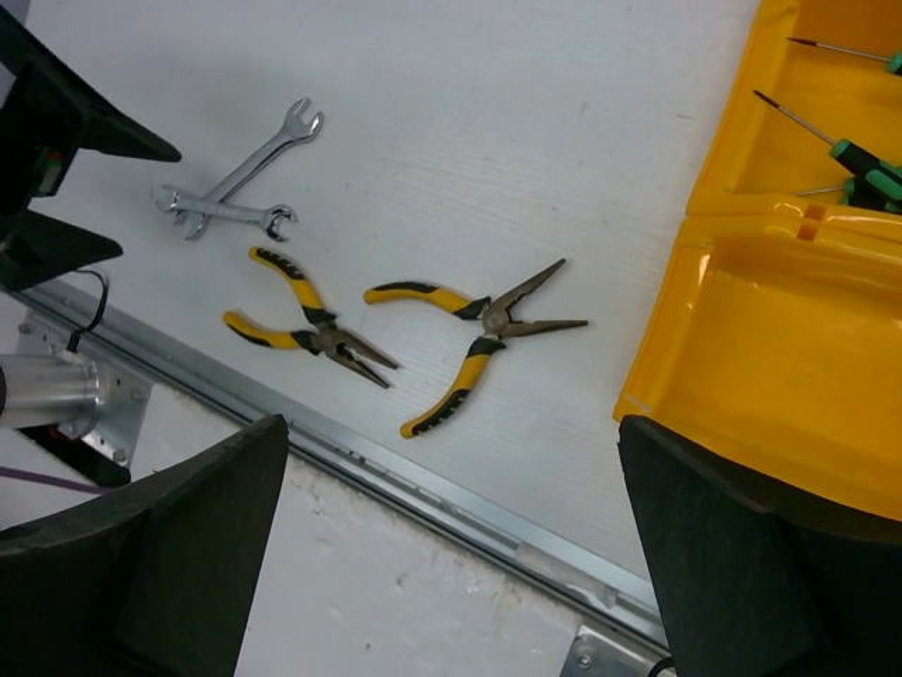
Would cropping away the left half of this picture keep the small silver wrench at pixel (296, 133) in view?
no
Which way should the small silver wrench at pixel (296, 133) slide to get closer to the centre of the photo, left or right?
right
